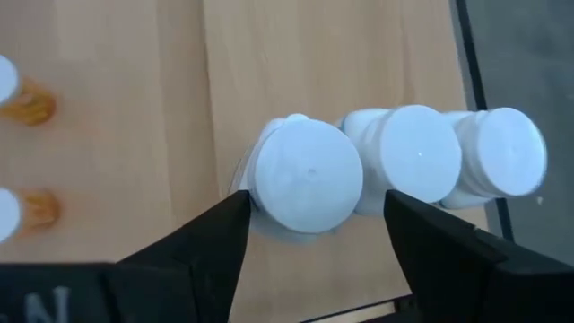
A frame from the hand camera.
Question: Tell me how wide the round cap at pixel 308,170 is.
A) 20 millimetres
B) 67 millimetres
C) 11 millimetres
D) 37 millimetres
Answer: D

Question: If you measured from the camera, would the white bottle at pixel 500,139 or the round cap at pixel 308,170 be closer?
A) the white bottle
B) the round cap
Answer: B

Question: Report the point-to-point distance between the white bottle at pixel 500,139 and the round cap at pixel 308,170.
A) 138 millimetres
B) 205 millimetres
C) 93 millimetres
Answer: C

